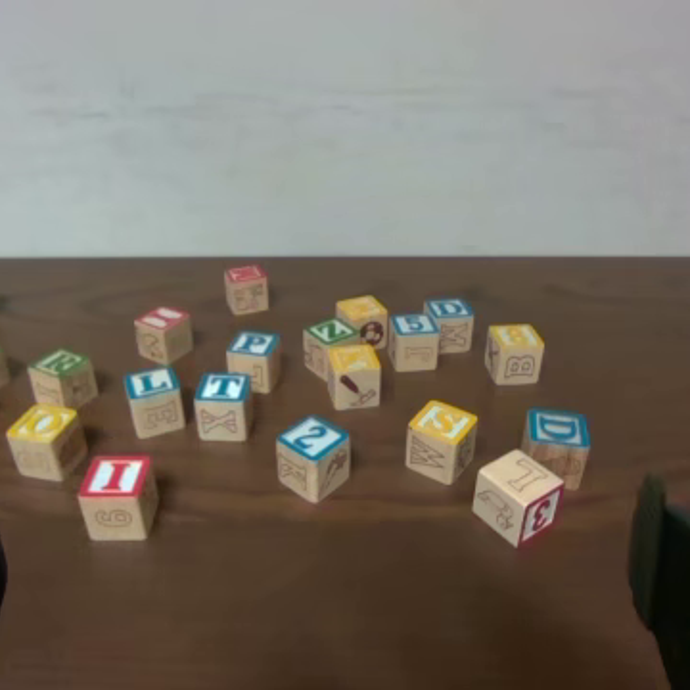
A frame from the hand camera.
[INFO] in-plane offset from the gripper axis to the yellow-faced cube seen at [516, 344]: right: 13.6 cm; down: 10.4 cm
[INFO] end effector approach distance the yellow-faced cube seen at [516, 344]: 31.1 cm
